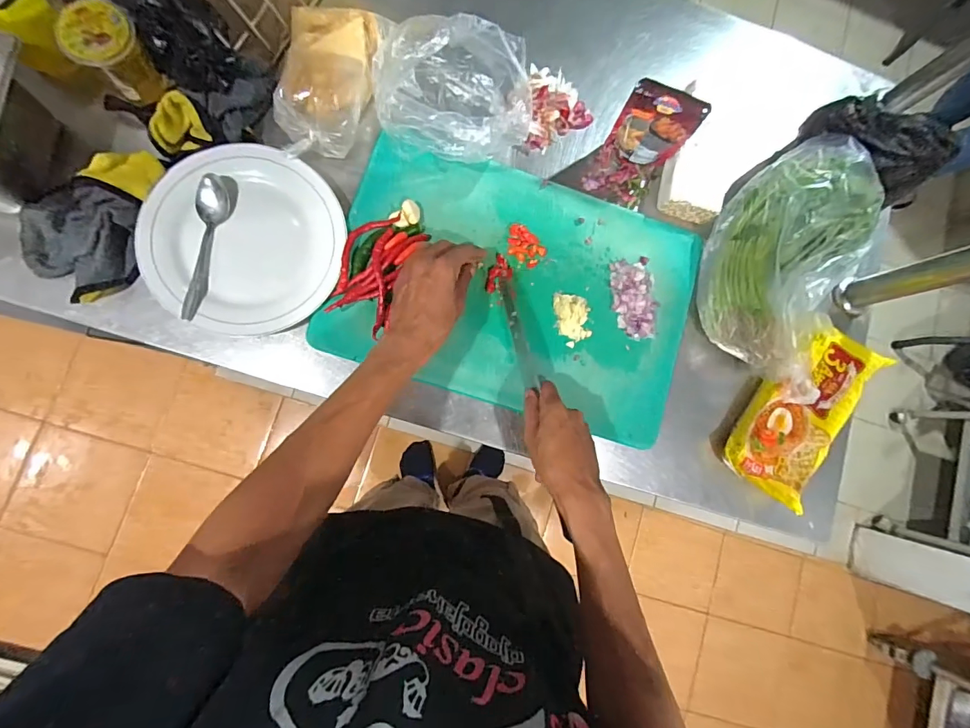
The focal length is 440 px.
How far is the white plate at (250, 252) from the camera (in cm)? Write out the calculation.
Edges: (134, 237), (347, 237)
True size: about 25.0 cm
Size in pixels = 347 - 134 = 213 px
Depth = focal length * true size / size in pixels = 440 * 25.0 / 213 = 51.6 cm
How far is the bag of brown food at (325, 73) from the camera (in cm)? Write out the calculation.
Edges: (356, 8), (324, 157)
True size: about 17.6 cm
Size in pixels = sqrt((356 - 324)^2 + (157 - 8)^2) = 152 px
Depth = focal length * true size / size in pixels = 440 * 17.6 / 152 = 50.9 cm
